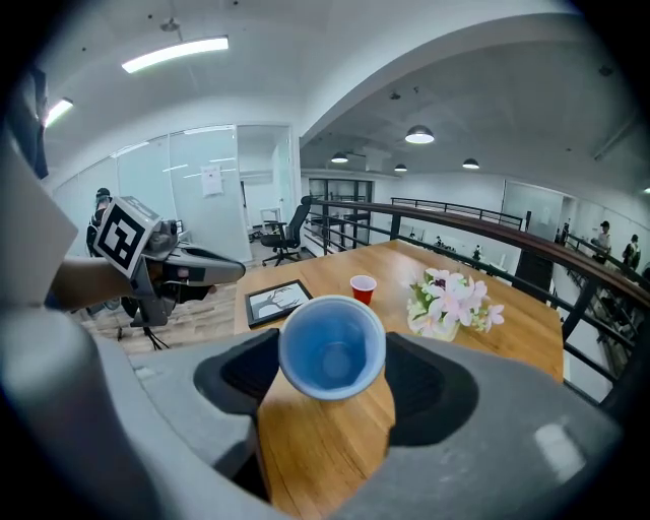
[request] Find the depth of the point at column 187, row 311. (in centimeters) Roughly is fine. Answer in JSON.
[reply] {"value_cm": 142}
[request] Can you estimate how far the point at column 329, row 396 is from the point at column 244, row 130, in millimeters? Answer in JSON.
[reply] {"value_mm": 3458}
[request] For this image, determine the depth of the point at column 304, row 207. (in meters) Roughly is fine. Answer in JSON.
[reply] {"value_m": 2.42}
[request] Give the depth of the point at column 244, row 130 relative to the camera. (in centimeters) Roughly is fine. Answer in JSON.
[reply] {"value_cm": 210}
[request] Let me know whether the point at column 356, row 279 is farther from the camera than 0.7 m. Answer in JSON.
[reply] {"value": false}
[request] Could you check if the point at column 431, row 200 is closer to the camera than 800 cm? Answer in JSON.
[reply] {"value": true}
